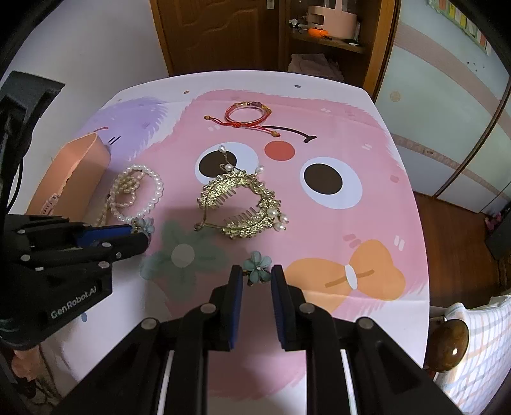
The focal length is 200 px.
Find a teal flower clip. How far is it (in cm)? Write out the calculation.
Position in the image: (256, 264)
Opposite edges: (254, 251), (261, 281)
Apparent size = √((261 - 254)² + (281 - 251)²) = 31 px
Actual size ≈ 2.1 cm
Depth = focal length · actual size / apparent size = 200 · 2.1 / 31 = 13.5 cm
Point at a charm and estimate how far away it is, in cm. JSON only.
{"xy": [251, 222], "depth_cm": 16.3}
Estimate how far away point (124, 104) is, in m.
0.318
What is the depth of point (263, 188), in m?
0.181
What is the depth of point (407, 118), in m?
0.582
